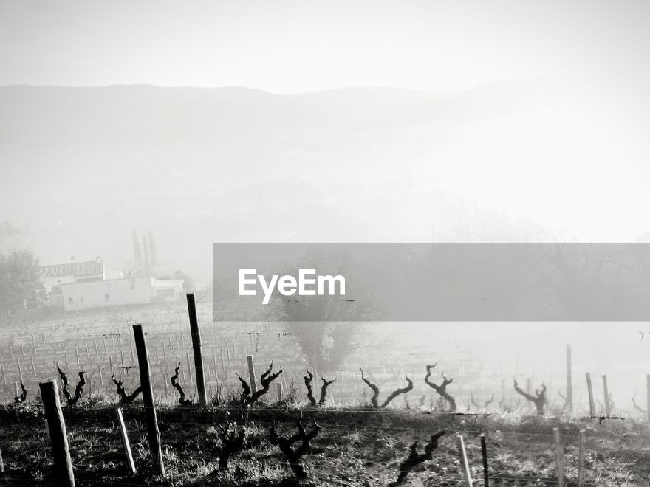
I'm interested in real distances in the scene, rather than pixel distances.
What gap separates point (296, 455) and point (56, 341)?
45414 mm

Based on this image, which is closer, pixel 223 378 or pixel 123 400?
pixel 123 400

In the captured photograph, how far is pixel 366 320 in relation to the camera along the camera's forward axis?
37851 mm

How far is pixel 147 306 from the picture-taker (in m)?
70.3

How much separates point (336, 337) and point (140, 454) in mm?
25956

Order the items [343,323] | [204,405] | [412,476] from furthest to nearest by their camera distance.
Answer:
[343,323], [204,405], [412,476]

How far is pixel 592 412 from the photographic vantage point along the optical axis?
13578mm

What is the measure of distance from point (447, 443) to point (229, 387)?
17.3 m

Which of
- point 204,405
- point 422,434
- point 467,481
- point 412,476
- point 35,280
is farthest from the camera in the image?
point 35,280

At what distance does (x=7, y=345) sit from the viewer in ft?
152

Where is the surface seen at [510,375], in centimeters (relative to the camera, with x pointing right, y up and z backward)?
(1408, -1012, -3761)

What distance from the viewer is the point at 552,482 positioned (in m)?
8.67

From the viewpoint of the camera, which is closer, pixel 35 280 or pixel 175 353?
pixel 175 353

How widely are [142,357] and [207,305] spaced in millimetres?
60496

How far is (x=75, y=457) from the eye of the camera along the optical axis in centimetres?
1149

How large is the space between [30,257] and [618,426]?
255 ft

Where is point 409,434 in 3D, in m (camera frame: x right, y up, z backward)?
(2.00, -4.53, -11.75)

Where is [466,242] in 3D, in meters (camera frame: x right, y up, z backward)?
(14.76, -0.06, -52.96)

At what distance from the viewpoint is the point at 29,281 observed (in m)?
68.5

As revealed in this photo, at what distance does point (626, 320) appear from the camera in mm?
39143

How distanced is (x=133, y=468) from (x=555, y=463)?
322 inches

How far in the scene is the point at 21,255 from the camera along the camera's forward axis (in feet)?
236
